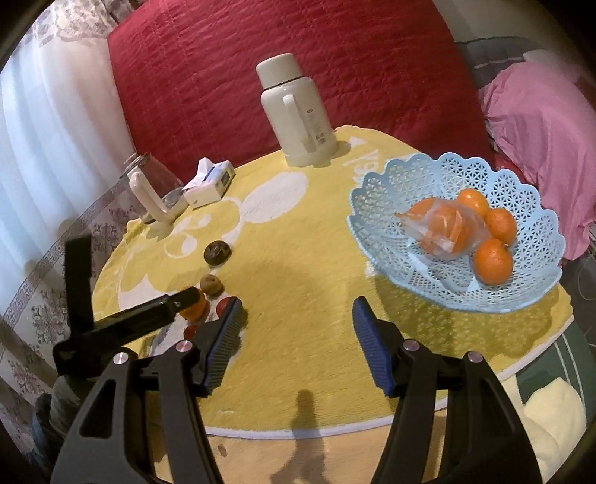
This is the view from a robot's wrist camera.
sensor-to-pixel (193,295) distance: 22.7 centimeters
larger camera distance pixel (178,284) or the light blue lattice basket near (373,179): pixel (178,284)
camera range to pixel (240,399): 15.7 centimeters
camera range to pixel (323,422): 12.4 centimeters
